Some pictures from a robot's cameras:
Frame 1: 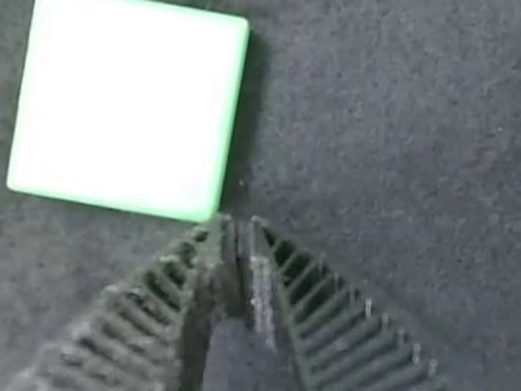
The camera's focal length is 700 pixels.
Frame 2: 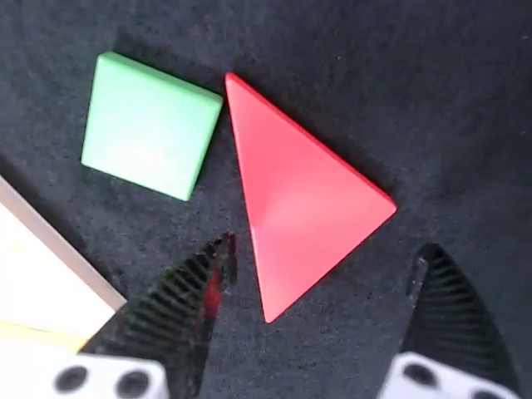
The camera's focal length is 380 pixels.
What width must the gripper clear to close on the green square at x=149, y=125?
Around 37 mm.

